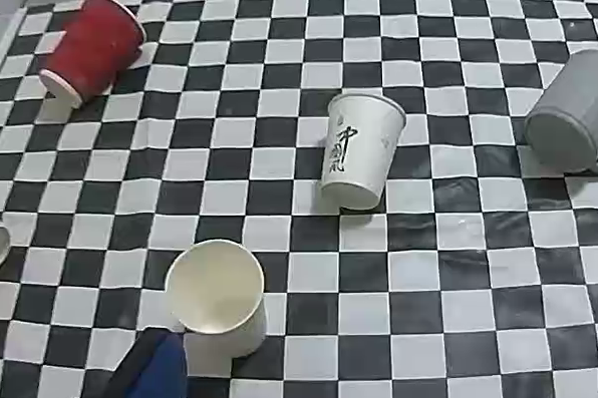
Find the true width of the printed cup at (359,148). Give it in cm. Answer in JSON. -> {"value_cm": 6.1}
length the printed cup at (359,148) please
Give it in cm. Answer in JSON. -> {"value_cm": 10.9}
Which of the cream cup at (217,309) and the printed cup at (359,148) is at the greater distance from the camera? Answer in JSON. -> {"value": "printed cup"}
